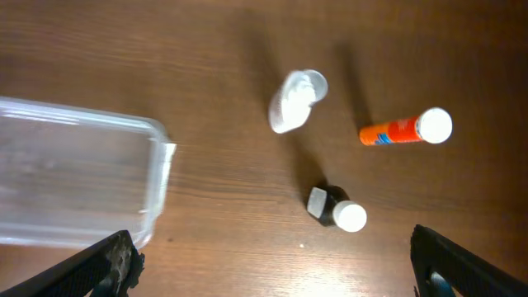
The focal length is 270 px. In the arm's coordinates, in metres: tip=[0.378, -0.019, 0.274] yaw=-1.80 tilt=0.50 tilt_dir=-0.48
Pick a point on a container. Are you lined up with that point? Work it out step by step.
Container: pixel (85, 157)
Where the gripper would land: (234, 184)
Error right in the picture ~ -0.197 m
Error up in the picture ~ 0.035 m
Picture right, in the arm's axes = (cos(yaw), sin(yaw)) = (cos(-1.80), sin(-1.80)) = (-0.227, -0.974)
Picture up, in the arm's axes = (-sin(yaw), cos(yaw)) = (0.974, -0.227)
Move = error right * picture right + error up * picture up = -0.197 * (-0.227, -0.974) + 0.035 * (0.974, -0.227) = (0.079, 0.184) m
New position = tip + move = (0.378, -0.019) + (0.079, 0.184) = (0.457, 0.165) m
Distance to move = sqrt(0.079**2 + 0.184**2) = 0.200 m
Lined up (within 0.02 m)? 0.200 >= 0.02, so no
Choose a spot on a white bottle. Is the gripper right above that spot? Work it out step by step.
White bottle: pixel (303, 91)
Where the gripper would land: (234, 184)
Error right in the picture ~ 0.060 m
Error up in the picture ~ 0.099 m
Picture right, in the arm's axes = (cos(yaw), sin(yaw)) = (cos(-1.80), sin(-1.80)) = (-0.227, -0.974)
Picture up, in the arm's axes = (-sin(yaw), cos(yaw)) = (0.974, -0.227)
Move = error right * picture right + error up * picture up = 0.060 * (-0.227, -0.974) + 0.099 * (0.974, -0.227) = (0.083, -0.081) m
New position = tip + move = (0.378, -0.019) + (0.083, -0.081) = (0.461, -0.100) m
Distance to move = sqrt(0.083**2 + (-0.081)**2) = 0.116 m
Lined up (within 0.02 m)? 0.116 >= 0.02, so no
